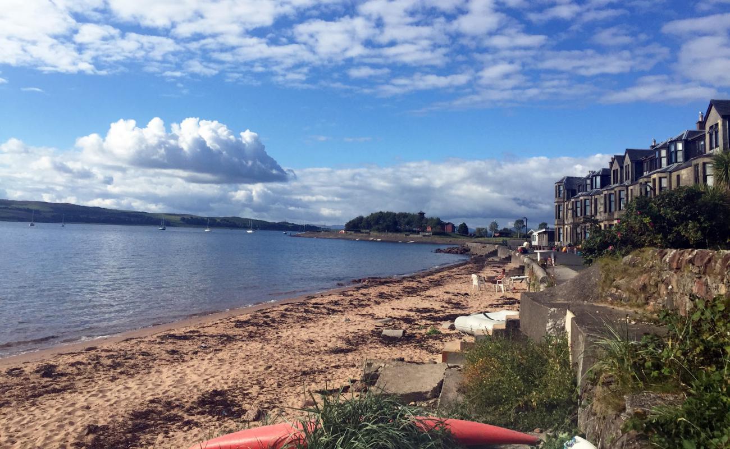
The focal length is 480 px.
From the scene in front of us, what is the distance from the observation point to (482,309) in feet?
53.9

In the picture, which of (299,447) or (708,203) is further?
(708,203)

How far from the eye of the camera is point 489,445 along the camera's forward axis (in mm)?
3580

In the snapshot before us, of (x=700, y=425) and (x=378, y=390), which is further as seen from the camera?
(x=378, y=390)

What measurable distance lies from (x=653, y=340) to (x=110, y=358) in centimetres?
1152

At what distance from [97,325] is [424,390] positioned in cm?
1445

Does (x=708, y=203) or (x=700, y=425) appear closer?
(x=700, y=425)

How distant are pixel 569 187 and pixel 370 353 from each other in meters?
50.1

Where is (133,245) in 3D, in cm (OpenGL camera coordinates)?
(-3652, -333, -7631)

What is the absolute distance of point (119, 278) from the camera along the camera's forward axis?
30.9m

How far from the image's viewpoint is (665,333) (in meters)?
4.30

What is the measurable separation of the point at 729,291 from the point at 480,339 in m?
3.62

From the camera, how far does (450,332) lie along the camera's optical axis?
12375 mm

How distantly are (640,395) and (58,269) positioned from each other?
41275 mm

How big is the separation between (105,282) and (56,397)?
74.5 ft

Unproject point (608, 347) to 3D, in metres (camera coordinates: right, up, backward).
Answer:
(2.08, -1.05, -4.13)

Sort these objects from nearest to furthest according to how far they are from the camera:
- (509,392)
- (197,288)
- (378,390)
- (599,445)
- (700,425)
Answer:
(700,425) → (599,445) → (509,392) → (378,390) → (197,288)

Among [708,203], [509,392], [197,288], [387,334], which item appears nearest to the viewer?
[509,392]

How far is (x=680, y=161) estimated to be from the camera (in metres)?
30.2

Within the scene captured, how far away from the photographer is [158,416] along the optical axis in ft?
24.3

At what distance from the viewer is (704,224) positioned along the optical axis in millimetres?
8336

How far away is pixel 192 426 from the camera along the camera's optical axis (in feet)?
22.8

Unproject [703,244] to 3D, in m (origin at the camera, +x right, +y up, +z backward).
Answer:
(5.77, -0.35, -8.22)
